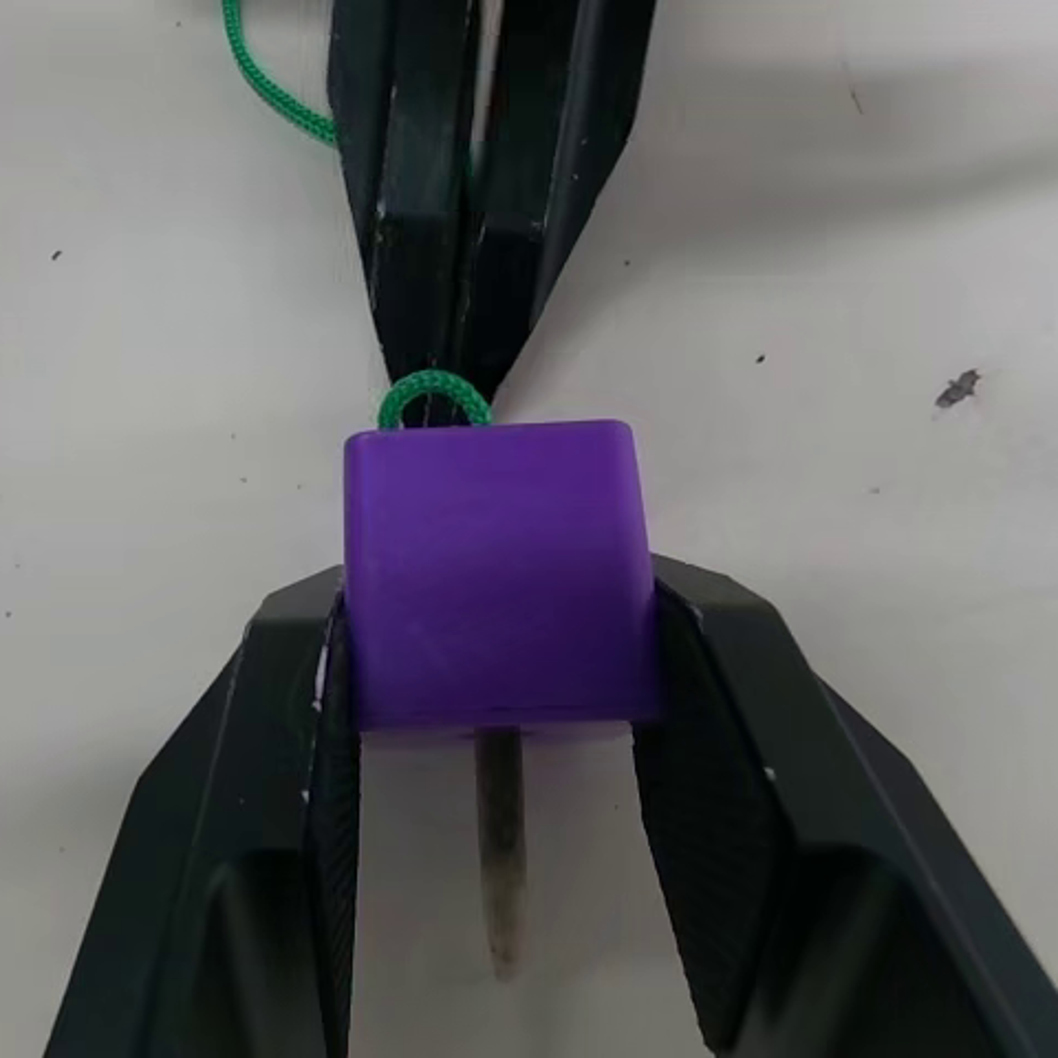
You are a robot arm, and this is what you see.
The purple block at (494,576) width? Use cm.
2.8 cm
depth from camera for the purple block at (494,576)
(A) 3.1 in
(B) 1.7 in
(A)
